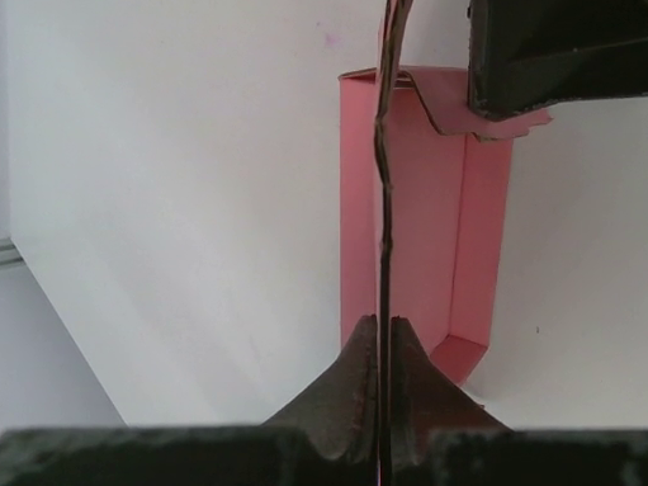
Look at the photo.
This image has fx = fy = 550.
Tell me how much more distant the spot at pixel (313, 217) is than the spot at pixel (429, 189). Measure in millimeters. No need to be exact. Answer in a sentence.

Along the optical axis, the spot at pixel (313, 217) lies beyond the spot at pixel (429, 189) by 129 mm.

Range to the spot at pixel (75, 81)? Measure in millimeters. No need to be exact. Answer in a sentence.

The z-distance from the camera to the spot at pixel (75, 81) is 533 mm.

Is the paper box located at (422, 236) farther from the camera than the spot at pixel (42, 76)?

No.

